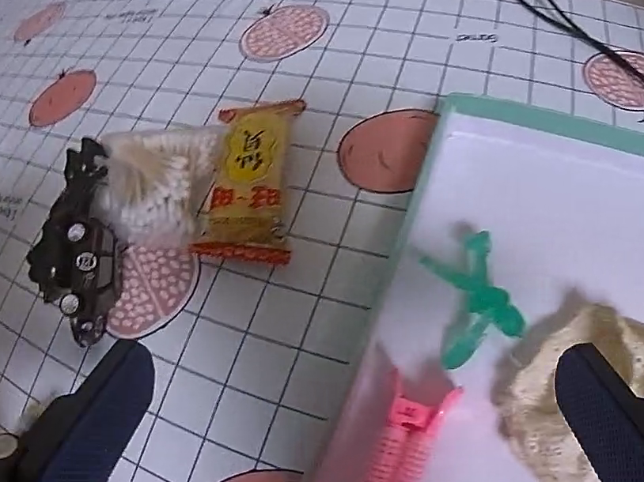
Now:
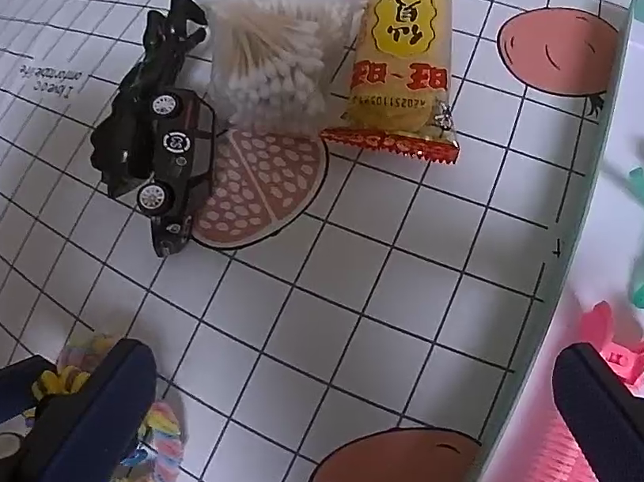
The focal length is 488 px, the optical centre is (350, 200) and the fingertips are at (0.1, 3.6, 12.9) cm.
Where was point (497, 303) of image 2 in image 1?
[326, 372]
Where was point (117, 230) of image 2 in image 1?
[54, 327]
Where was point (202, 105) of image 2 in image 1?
[105, 230]
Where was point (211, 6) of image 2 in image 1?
[111, 146]
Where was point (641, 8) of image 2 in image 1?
[461, 102]
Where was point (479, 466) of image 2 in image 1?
out of view
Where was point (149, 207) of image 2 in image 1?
[68, 312]
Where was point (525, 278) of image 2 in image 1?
[348, 350]
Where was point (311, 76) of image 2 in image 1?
[180, 204]
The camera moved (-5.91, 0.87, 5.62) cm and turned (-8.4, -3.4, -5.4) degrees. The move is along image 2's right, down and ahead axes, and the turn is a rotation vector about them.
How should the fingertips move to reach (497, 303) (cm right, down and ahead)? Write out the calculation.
Same point in image 1: (326, 372)
Lens distortion: small
With the camera's turn undone = (326, 372) rotated by (8.4, 3.4, 5.4) degrees = (343, 293)
Shift in x = 343 − 497 = -154 px
Pixels from centre = 343 − 350 = -7 px
Depth = (focal length × move right − pixels from centre × move ahead) ÷ shift = (488 × (-5.91) − (-7) × 5.62) ÷ (-154) = (-2884.08 − (-39.34)) ÷ (-154) = -2844.74 ÷ (-154) = 18.5 cm
Right of the camera ≈ 5.8 cm
Down from the camera ≈ 4.1 cm
Offset = (right, down, depth) − fingertips = (5.8, 4.1, 18.5) − (0.1, 3.6, 12.9) = (5.7, 0.5, 5.6) cm
Is that point where the fingertips would close? no
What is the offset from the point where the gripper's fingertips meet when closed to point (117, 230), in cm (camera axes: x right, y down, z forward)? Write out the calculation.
Same point in image 1: (54, 327)
Lens distortion: too large to triangulate
Depth by eye ≈ 21.0 cm
Right of the camera ≈ -10.9 cm
Down from the camera ≈ 1.4 cm
Offset = (right, down, depth) − fingertips = (-10.9, 1.4, 21.0) − (0.1, 3.6, 12.9) = (-11.0, -2.2, 8.1) cm
Is that point where the fingertips would close? no
